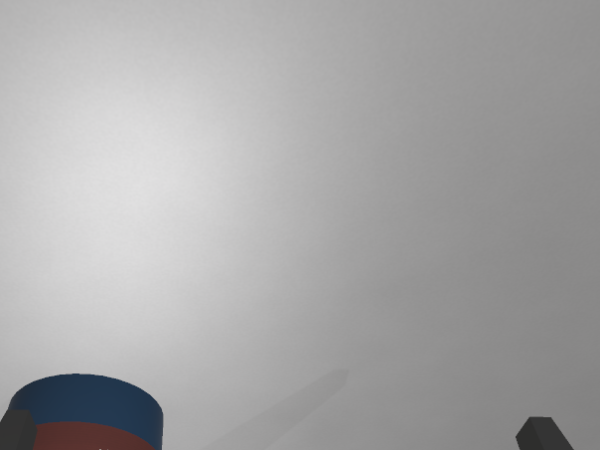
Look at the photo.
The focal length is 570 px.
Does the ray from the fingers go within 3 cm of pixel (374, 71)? nope
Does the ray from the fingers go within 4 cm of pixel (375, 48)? nope
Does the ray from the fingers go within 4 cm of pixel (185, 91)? nope
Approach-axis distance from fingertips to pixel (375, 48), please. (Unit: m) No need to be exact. 0.04 m
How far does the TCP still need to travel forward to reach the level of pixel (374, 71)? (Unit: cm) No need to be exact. 4 cm
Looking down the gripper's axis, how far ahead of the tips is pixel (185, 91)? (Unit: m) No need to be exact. 0.03 m
